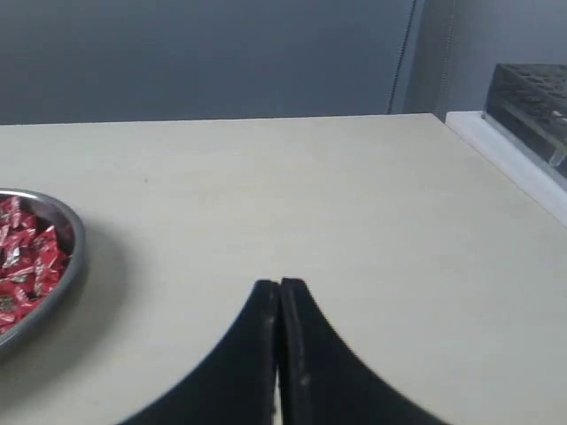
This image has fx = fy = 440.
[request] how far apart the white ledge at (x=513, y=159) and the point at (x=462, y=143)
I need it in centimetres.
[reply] About 7.4 cm, straight-line.
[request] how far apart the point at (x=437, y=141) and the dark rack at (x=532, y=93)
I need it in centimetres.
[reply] About 12.8 cm, straight-line.
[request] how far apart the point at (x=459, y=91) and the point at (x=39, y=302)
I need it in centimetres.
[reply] About 78.9 cm, straight-line.
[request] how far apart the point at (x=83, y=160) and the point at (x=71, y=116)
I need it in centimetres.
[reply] About 31.6 cm, straight-line.
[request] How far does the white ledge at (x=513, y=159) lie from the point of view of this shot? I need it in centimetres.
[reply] Maybe 56.9 cm.
